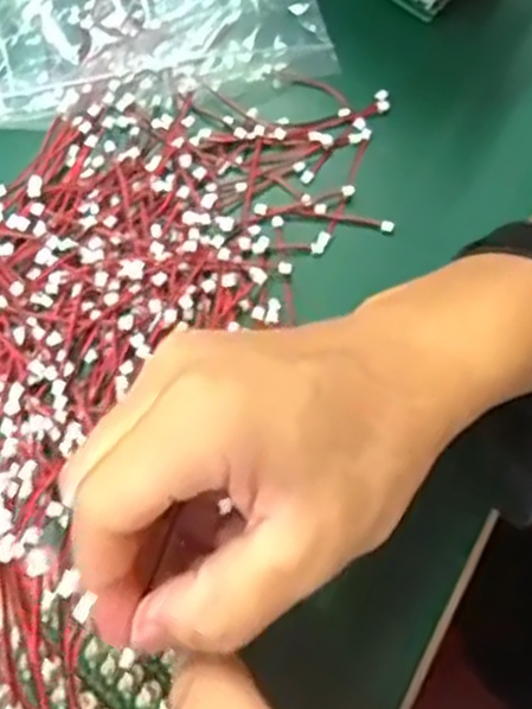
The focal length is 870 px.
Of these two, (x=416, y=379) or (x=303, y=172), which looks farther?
(x=303, y=172)

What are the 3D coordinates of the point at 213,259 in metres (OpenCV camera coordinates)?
(-0.021, -0.040, 0.350)

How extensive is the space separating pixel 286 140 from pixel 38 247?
11.4 centimetres

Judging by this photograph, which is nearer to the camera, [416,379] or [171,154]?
[416,379]

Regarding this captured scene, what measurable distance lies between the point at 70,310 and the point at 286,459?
148 mm

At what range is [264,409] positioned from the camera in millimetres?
227

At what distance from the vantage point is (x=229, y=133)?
1.206 ft

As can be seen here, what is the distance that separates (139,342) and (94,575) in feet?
0.388

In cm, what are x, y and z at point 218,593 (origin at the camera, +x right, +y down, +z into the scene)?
(-1.2, 5.9, 23.8)

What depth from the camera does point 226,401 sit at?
0.737 ft

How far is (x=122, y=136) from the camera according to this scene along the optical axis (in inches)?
14.72

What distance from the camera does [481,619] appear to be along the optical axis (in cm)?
53.1

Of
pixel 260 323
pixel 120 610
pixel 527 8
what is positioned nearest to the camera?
pixel 120 610

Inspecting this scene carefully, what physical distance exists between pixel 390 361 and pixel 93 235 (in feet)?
0.500

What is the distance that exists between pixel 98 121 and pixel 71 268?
69 mm

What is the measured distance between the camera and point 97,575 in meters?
0.240

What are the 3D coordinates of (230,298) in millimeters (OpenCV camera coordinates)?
(-14, -24, 348)

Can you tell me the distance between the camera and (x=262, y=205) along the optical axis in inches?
14.21

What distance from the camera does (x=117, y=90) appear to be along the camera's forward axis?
371 mm

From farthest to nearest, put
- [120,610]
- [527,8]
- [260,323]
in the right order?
[527,8], [260,323], [120,610]

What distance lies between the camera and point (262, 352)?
0.789 ft

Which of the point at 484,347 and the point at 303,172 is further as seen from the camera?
the point at 303,172

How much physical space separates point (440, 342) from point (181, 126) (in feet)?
0.549
